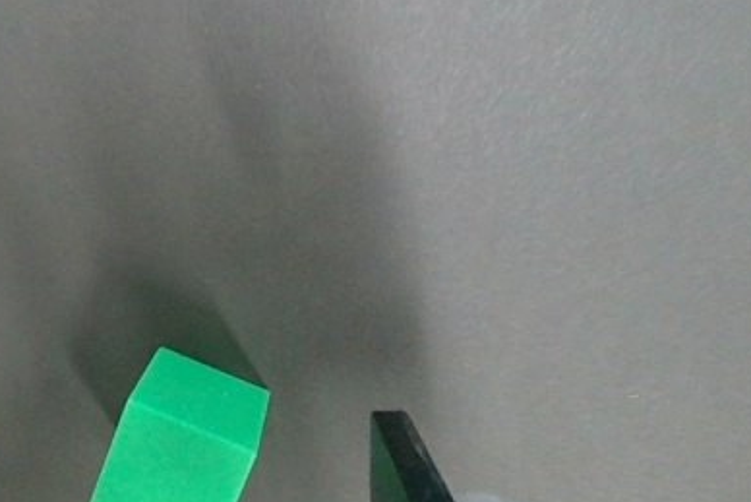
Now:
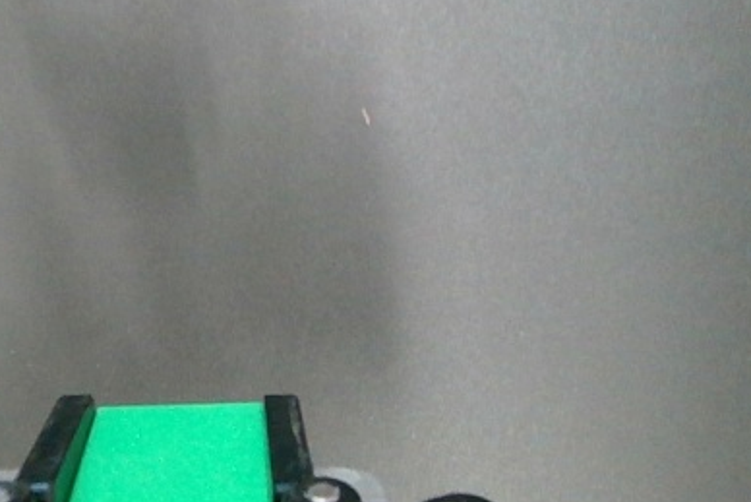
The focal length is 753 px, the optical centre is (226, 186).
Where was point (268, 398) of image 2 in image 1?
on the gripper
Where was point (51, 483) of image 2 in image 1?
on the gripper
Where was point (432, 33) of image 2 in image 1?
out of view
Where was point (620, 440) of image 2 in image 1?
out of view
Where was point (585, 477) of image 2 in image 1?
out of view
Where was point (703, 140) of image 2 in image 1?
out of view
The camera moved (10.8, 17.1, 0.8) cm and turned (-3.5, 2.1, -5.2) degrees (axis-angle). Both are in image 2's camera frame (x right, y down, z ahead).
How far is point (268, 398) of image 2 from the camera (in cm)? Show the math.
Match in image 1: it moves with the camera, so can't triangulate
Depth ≈ 15.7 cm
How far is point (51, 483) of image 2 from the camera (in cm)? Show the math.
Match in image 1: it moves with the camera, so can't triangulate
Depth ≈ 12.4 cm
